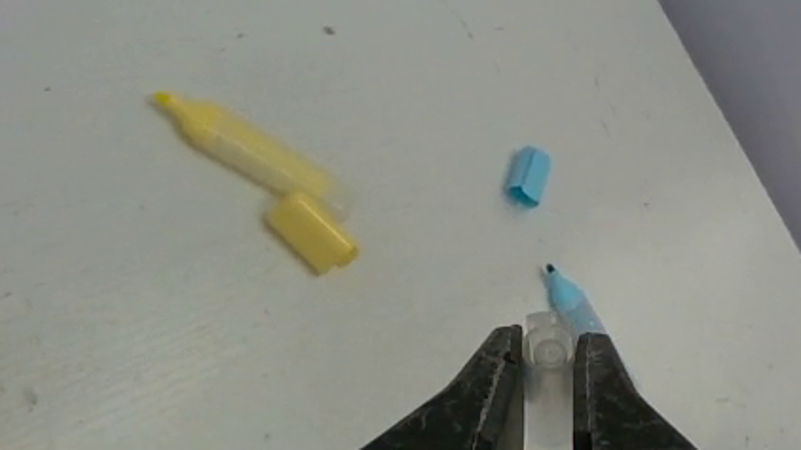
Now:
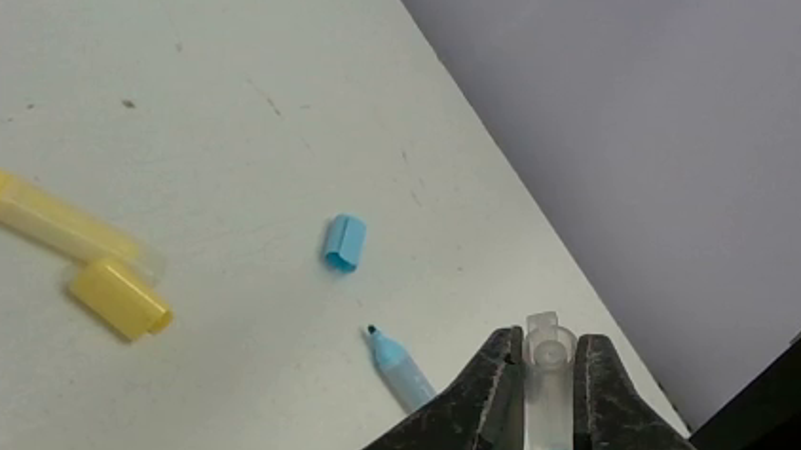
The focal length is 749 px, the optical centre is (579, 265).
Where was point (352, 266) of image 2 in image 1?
[534, 202]
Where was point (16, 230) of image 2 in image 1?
[223, 161]
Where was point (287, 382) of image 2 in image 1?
[464, 320]
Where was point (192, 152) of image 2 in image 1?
[386, 80]
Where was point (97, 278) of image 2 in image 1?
[291, 212]
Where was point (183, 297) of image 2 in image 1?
[370, 230]
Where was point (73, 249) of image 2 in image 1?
[271, 181]
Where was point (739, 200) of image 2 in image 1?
out of view
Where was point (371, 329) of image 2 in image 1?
[549, 268]
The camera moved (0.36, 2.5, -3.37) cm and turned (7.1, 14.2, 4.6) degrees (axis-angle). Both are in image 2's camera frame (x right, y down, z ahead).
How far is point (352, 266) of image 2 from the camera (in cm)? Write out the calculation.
Same point in image 1: (534, 202)
Lens distortion: small
Corrected for the turn = (534, 202) rotated by (-7.1, -14.2, -4.6) degrees = (340, 306)
Shift in y = 306 - 266 = 40 px
Pixels from centre = 306 - 265 = 41 px
Depth = (focal length · move down - pixels from centre · move ahead) / shift = (749 · 2.5 - 41 · (-3.37)) / 40 = (1872.5 - (-138.17)) / 40 = 2010.67 / 40 = 50.3 cm
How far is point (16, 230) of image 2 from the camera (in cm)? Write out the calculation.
Same point in image 1: (223, 161)
Lens distortion: too large to triangulate
Estimated depth ≈ 34.4 cm
